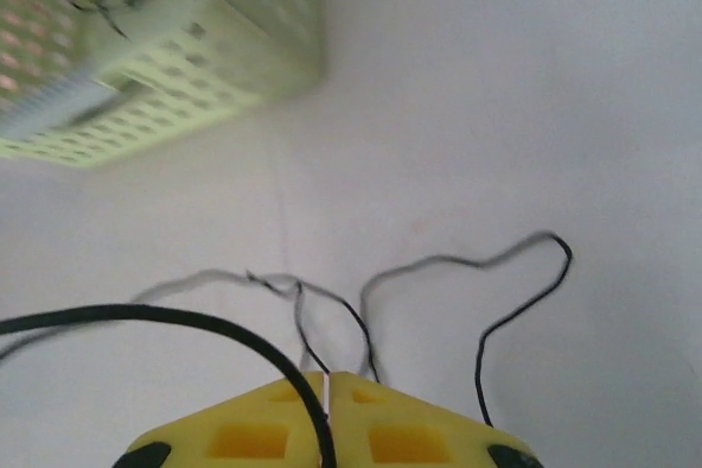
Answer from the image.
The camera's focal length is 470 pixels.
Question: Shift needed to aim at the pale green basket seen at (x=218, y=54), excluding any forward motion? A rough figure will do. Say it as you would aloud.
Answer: forty-one millimetres left and fifty-one millimetres up

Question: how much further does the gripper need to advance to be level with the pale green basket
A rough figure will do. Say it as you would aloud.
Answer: one hundred nineteen millimetres

